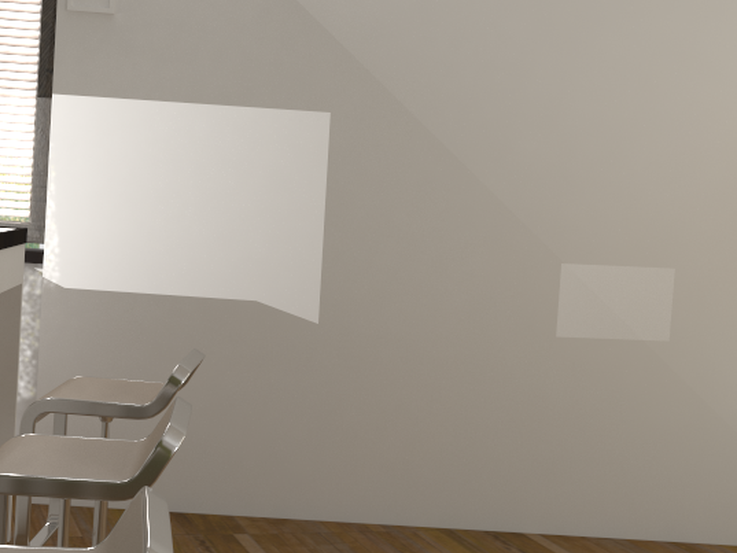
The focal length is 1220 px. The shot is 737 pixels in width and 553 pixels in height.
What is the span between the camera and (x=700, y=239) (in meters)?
5.04

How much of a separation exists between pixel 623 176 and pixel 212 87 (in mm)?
1684

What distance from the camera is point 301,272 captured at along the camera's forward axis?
16.0ft

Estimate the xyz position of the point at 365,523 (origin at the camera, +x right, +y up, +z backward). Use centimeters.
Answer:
(-1, -101, -497)

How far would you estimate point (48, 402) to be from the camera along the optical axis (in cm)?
315

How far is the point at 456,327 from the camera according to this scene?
4.96 m

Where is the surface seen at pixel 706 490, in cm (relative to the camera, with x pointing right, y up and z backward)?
(139, -89, -512)

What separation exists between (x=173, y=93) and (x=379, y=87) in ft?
2.67

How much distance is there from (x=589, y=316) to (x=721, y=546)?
1111mm

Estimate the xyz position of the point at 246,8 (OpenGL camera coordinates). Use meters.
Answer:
(-0.48, 1.05, -4.77)

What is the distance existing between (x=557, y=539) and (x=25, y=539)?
2.50 meters

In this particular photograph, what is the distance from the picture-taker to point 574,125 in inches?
195

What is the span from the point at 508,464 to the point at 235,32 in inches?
81.1

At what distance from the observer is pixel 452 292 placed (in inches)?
195

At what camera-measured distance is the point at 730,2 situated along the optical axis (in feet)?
16.4

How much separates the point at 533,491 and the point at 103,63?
2.45 meters

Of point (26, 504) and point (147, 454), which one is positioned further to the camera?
point (26, 504)

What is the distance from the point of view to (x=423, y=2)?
485cm

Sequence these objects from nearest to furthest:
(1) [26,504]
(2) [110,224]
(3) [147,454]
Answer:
(3) [147,454]
(1) [26,504]
(2) [110,224]

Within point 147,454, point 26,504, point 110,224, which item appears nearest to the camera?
point 147,454

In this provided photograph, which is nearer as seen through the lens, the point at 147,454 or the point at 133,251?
the point at 147,454

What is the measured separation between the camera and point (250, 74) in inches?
189
